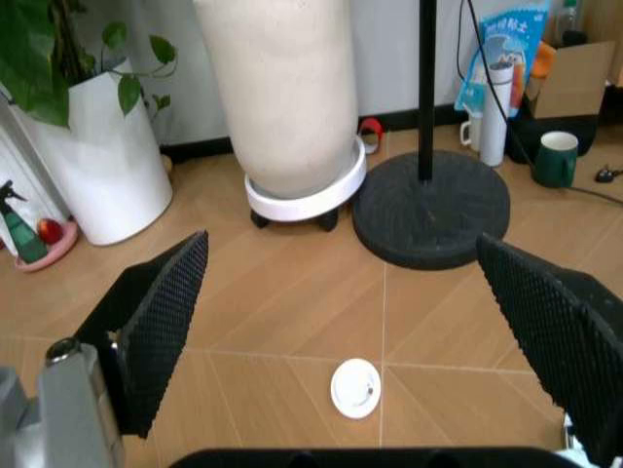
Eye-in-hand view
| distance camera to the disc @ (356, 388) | 608 mm. |
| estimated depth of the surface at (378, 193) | 920 mm. |
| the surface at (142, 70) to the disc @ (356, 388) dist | 1371 mm. |
